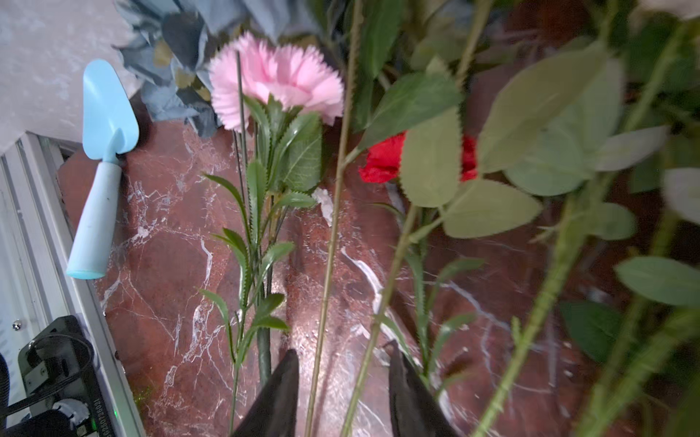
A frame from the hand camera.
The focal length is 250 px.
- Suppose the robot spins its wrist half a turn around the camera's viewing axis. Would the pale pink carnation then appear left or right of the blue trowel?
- Left.
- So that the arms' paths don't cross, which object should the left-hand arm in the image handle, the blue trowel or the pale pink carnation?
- The blue trowel.
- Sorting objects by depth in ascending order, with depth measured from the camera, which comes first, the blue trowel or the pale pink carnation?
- The pale pink carnation.
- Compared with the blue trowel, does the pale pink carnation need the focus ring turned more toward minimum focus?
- Yes.
